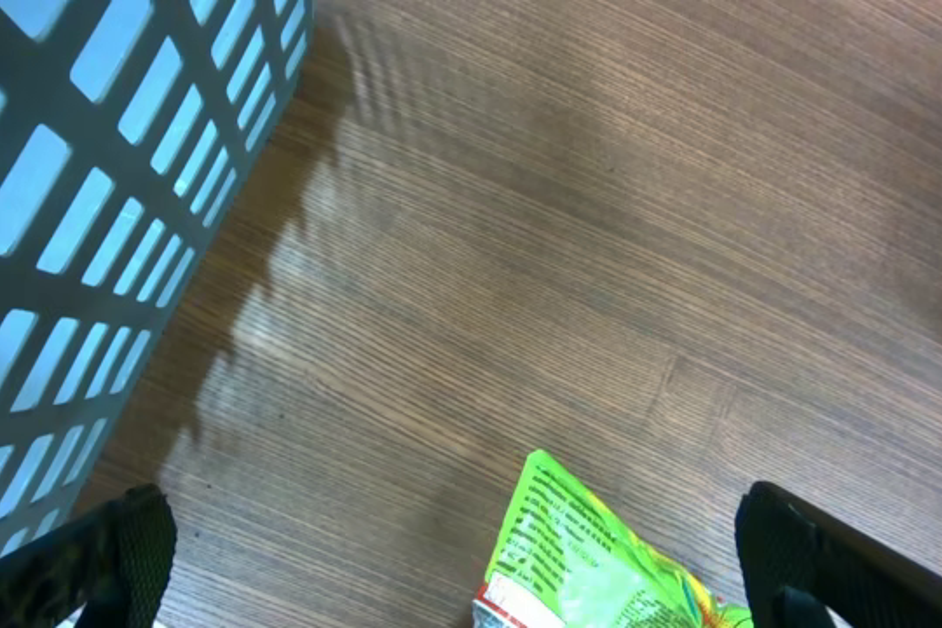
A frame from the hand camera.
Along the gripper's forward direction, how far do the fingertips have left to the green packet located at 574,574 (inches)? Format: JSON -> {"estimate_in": 4.1}
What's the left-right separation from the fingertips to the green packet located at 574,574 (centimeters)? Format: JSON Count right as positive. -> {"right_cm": 5.2}
